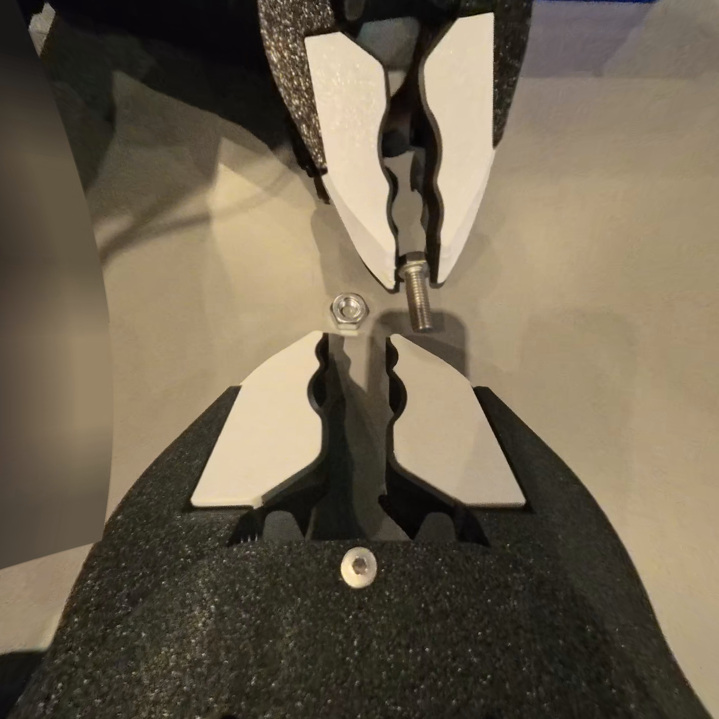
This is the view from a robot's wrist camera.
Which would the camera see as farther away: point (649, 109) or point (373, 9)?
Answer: point (649, 109)
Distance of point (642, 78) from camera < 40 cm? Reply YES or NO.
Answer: YES
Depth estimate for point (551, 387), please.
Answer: 14.9 cm
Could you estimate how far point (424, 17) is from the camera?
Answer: 11.3 cm
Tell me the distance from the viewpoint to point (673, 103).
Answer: 20.5 cm
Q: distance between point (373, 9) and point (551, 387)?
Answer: 17.1 cm
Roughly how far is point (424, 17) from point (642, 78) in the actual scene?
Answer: 21.0 cm
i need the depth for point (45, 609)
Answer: 11.8 cm
